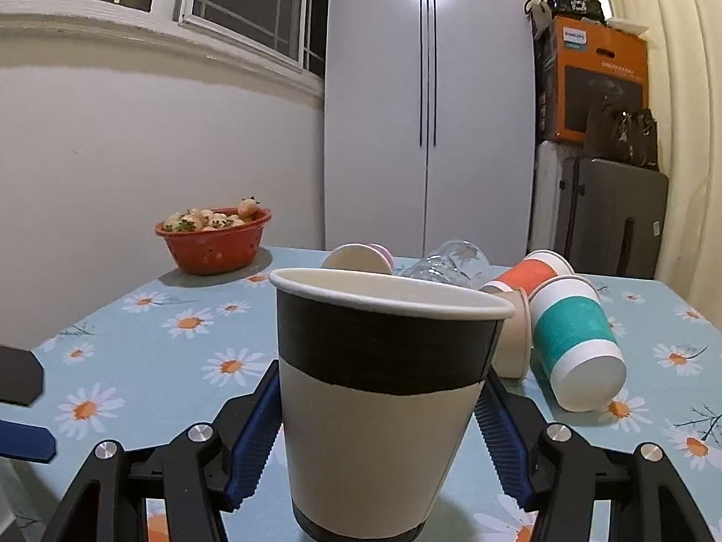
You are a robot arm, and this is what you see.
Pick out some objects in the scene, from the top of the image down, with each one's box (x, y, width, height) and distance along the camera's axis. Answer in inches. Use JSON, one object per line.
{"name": "orange cardboard box", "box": [538, 16, 110, 127], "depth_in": 38.0}
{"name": "black handbag", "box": [584, 98, 75, 73], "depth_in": 35.6}
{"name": "red bowl", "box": [154, 207, 117, 68], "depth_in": 17.2}
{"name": "clear plastic cup", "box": [399, 240, 91, 49], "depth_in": 12.4}
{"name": "orange and white cup", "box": [482, 250, 92, 46], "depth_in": 12.0}
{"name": "teal and white cup", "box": [529, 275, 97, 137], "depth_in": 7.7}
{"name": "plain beige cup", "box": [487, 289, 44, 90], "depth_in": 8.4}

